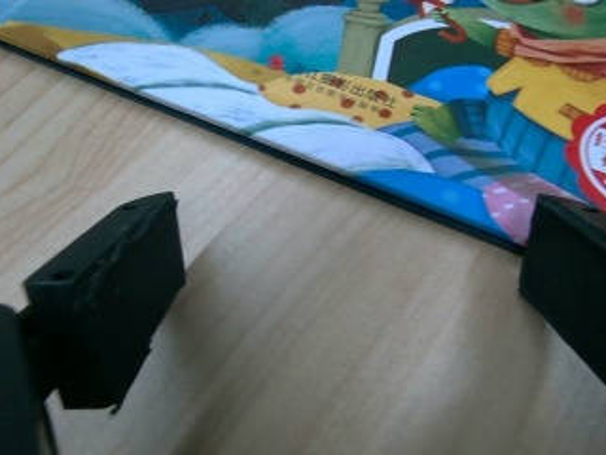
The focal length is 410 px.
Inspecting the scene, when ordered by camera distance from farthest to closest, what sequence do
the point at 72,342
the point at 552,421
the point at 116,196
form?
the point at 116,196 > the point at 552,421 > the point at 72,342

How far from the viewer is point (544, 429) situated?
0.09 m

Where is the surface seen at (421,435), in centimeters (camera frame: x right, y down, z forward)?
(2.5, 4.4, 8.6)

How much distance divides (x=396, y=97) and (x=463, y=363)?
76mm

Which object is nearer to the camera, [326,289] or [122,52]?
[326,289]

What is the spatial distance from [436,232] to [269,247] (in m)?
0.04

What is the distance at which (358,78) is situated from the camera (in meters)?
0.12

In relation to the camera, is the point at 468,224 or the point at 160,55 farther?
the point at 160,55

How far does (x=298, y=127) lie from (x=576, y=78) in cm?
8.2

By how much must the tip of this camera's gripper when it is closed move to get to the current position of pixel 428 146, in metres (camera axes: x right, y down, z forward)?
(0.025, -0.018, 0.006)

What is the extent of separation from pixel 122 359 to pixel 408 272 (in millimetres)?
65

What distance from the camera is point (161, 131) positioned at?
0.395ft

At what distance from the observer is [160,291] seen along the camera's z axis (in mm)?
82

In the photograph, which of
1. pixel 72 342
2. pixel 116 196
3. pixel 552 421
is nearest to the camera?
pixel 72 342

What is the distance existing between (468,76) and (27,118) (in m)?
0.13

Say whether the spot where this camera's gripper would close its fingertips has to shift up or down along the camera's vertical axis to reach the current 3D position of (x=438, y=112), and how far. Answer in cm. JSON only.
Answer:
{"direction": "up", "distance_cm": 2.7}

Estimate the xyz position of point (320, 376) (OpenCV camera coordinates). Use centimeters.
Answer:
(0.4, 3.3, 9.2)

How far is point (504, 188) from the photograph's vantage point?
0.10 m

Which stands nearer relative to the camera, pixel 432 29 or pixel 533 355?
pixel 533 355

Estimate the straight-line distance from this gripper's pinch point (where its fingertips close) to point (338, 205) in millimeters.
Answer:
2

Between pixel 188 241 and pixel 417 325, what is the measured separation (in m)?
0.06

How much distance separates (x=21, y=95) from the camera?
12.8 cm

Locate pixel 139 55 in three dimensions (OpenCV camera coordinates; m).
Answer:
(-0.051, -0.053, 0.130)

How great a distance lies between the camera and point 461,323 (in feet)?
0.31

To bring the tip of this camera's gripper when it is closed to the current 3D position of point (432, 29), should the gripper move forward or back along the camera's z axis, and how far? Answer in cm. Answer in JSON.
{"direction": "forward", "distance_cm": 2.0}

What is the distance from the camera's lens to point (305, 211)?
4.28 inches

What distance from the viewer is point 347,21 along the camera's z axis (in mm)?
131
